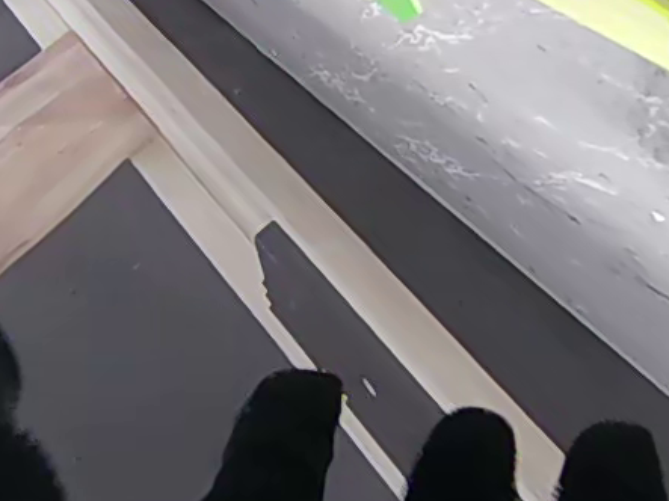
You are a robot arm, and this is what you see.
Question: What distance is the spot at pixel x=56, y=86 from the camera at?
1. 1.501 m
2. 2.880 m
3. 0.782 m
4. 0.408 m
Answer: 3. 0.782 m

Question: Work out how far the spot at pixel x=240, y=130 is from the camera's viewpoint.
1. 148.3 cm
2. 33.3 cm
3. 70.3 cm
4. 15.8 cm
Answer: 3. 70.3 cm

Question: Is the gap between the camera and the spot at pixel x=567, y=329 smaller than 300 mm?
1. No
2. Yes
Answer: 1. No

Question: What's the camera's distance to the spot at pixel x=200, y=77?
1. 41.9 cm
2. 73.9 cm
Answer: 2. 73.9 cm

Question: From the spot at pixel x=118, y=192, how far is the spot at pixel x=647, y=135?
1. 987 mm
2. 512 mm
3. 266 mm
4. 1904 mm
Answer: 2. 512 mm

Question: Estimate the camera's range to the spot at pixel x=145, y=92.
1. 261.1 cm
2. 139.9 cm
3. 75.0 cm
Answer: 3. 75.0 cm

